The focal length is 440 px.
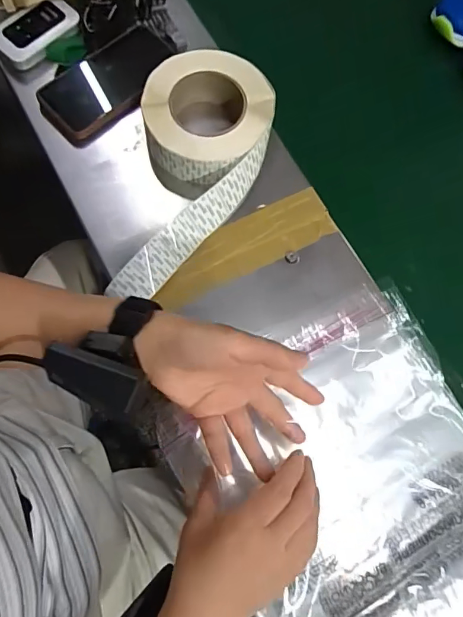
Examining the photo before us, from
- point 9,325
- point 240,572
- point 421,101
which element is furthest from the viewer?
point 421,101

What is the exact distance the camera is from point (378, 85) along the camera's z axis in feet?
2.173

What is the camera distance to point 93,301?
1.091 ft

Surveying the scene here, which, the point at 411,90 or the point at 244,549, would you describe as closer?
the point at 244,549

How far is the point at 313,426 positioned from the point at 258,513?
12.4 cm

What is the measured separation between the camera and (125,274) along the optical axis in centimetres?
43.5

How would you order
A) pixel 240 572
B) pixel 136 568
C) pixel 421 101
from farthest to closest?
pixel 421 101, pixel 136 568, pixel 240 572

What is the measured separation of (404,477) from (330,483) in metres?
0.068

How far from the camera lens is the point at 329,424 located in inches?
16.56

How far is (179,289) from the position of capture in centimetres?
44.8

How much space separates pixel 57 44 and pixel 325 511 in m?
0.568

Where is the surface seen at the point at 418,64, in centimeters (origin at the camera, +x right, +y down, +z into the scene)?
(25.6, -33.4, 64.4)

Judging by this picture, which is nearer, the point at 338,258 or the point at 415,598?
the point at 415,598

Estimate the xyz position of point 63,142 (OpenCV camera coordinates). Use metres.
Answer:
(-0.189, -0.186, 0.499)

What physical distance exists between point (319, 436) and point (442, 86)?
1.703ft

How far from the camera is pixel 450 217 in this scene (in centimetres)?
66.5

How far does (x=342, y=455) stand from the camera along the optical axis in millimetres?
412

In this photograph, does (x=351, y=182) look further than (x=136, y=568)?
Yes

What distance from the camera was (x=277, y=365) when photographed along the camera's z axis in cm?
31.1

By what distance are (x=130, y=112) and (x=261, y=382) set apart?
34.5 centimetres

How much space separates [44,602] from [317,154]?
65.6 cm

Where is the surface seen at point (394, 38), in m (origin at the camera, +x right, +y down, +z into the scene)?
(0.224, -0.373, 0.650)

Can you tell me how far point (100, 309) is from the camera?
1.068ft
